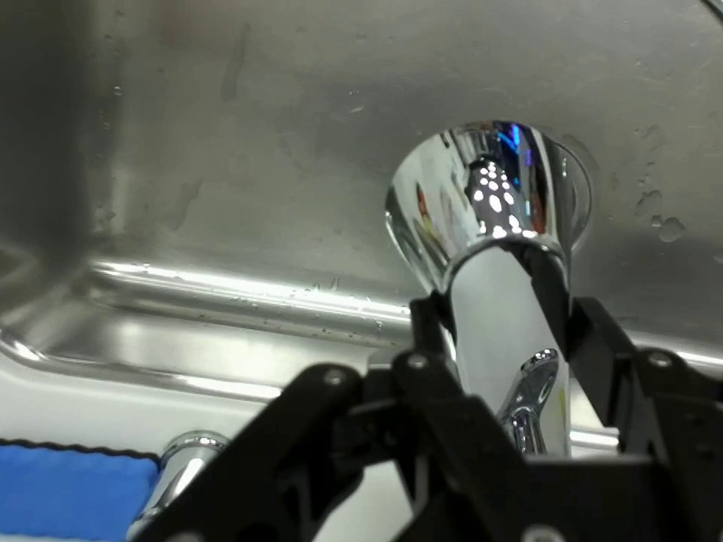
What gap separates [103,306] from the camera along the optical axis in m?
0.44

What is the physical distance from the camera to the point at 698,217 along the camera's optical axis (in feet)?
1.50

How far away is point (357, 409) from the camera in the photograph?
115 mm

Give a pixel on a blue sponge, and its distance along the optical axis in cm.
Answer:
(59, 490), 35.2 cm

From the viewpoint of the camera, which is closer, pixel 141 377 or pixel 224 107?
pixel 141 377

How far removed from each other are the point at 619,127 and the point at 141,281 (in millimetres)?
407

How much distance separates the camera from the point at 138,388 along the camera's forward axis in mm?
345

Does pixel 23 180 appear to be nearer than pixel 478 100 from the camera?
Yes

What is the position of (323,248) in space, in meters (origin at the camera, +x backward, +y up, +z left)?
(-0.475, 0.019, 0.032)

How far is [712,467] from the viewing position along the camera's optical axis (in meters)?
0.08

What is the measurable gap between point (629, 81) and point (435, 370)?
403 mm

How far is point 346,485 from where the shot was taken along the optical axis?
119 millimetres

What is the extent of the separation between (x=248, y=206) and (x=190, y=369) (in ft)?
0.46

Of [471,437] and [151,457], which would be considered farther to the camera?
[151,457]

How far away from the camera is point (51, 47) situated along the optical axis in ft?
1.27

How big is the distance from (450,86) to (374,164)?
8.6cm

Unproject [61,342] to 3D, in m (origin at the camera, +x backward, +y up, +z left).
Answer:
(-0.386, -0.048, 0.200)

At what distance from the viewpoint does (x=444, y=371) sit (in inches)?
4.74
